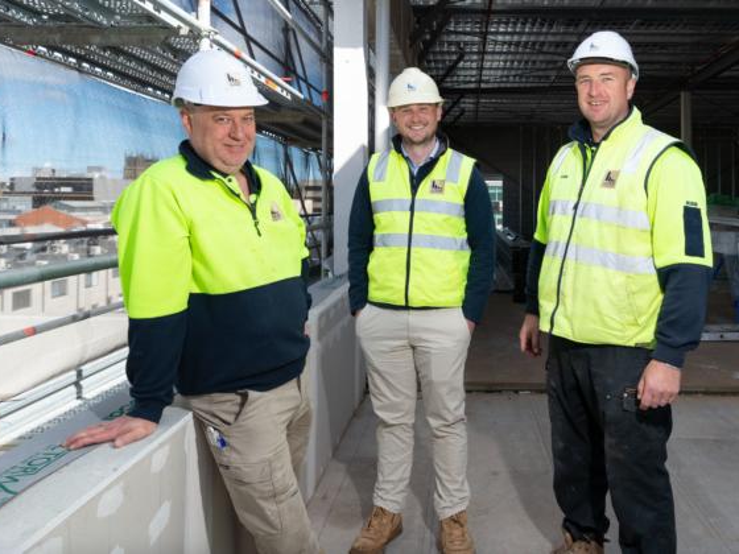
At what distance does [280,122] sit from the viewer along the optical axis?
6.84 metres

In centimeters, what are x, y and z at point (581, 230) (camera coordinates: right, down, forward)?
(77, -17, 255)

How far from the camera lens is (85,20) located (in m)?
3.05

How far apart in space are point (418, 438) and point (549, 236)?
2074 mm

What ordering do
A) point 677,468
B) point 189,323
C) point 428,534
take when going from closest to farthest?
point 189,323 → point 428,534 → point 677,468

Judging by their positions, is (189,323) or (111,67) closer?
(189,323)

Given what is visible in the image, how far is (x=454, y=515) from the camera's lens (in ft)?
9.85

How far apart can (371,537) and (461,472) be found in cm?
47

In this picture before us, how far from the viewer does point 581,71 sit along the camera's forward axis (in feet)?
8.28

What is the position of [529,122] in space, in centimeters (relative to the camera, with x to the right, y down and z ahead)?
(548, -529, 2392)

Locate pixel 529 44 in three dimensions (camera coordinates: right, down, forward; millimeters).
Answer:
(2945, -4278, 12866)

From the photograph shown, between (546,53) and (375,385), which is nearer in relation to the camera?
(375,385)

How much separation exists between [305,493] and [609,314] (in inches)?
68.9

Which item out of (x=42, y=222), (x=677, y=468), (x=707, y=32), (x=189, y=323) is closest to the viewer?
(x=189, y=323)

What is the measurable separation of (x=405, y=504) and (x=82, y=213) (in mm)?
2028

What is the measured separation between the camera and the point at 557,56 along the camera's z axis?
13608mm

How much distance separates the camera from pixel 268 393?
2133mm

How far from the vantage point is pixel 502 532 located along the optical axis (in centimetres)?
320

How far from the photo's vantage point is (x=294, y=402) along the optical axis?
2257 millimetres

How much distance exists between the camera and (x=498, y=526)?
3247mm

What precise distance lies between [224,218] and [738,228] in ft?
38.6

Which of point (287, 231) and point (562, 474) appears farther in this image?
point (562, 474)

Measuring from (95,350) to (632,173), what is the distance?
2266mm
